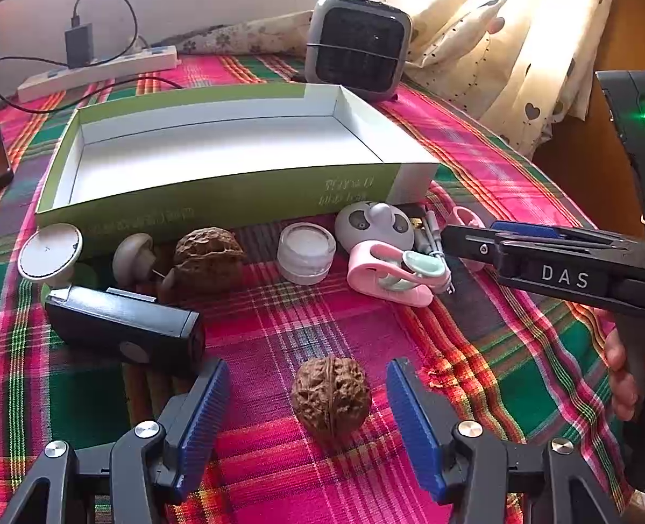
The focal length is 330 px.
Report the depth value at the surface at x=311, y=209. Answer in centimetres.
Approximately 18.8 centimetres.
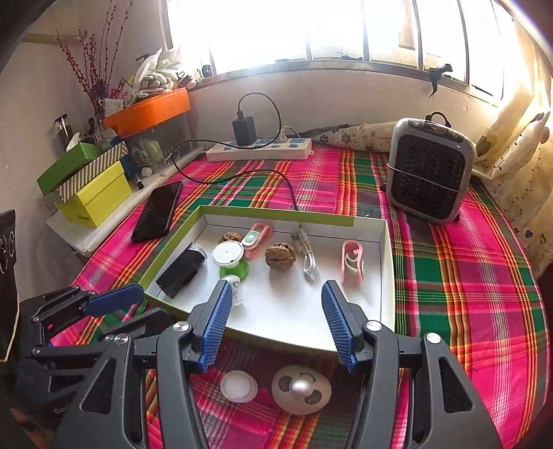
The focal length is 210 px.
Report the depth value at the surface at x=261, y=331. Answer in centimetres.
Approximately 17.6 centimetres.
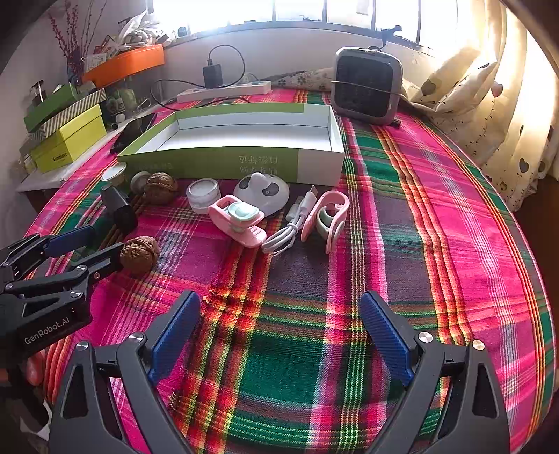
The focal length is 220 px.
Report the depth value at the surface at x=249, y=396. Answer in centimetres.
Approximately 8.2 centimetres.
